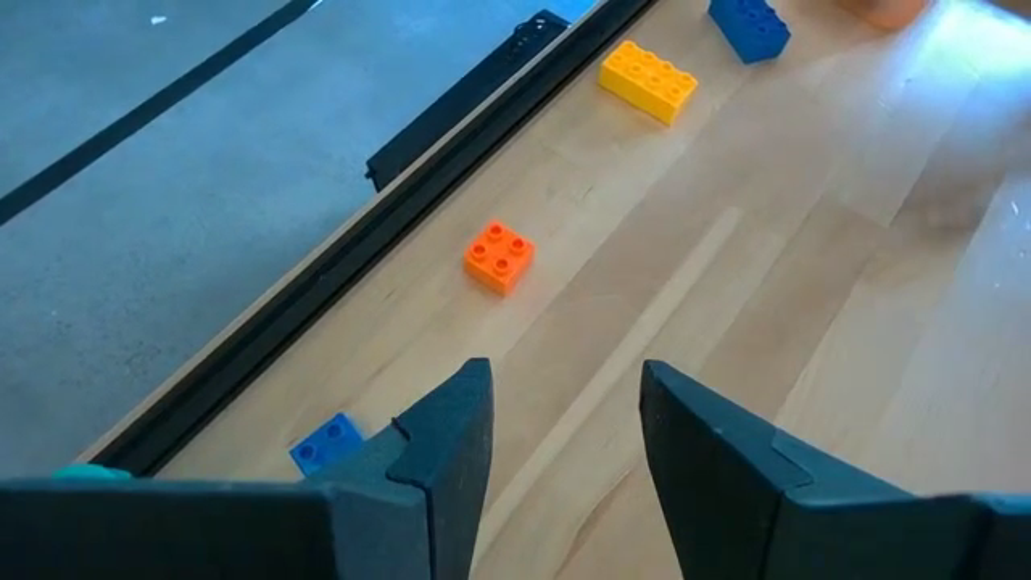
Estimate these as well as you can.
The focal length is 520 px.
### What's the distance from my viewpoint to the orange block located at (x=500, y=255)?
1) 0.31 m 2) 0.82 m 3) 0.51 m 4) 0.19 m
1)

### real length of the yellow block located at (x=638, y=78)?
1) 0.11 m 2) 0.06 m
2)

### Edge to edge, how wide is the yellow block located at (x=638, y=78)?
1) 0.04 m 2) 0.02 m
1)

